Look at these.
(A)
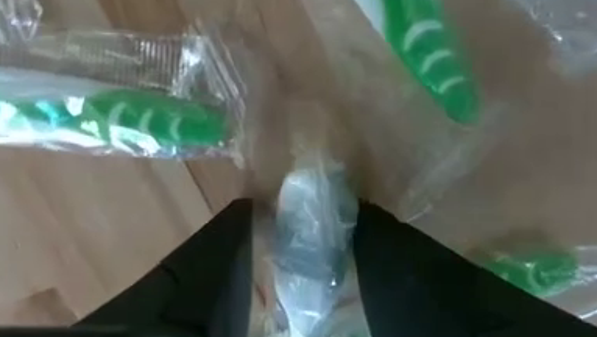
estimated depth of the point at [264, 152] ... 10.2 cm
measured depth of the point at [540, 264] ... 11.2 cm
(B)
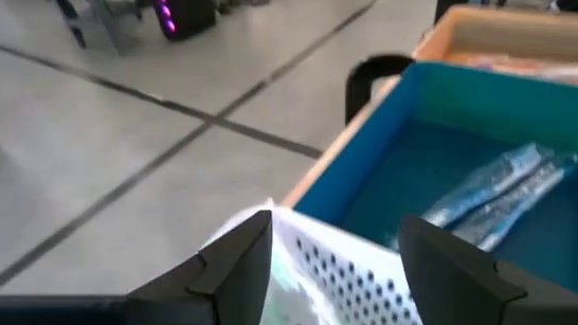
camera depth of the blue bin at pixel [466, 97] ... 33.7 cm
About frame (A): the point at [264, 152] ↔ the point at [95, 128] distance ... 3.3 cm
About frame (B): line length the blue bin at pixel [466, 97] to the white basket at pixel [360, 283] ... 24.8 cm
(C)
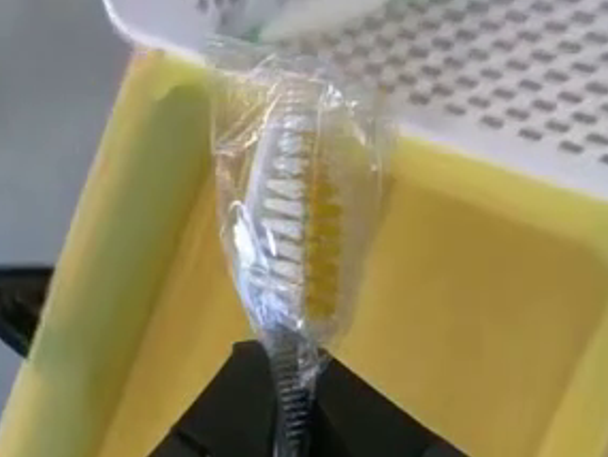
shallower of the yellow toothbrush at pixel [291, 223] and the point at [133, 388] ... The yellow toothbrush at pixel [291, 223]
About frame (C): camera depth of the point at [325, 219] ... 10.4 cm
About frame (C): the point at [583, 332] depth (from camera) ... 25.3 cm
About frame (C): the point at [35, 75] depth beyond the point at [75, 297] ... 111.9 cm
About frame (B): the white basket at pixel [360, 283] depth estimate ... 17.9 cm
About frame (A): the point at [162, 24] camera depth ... 9.1 cm
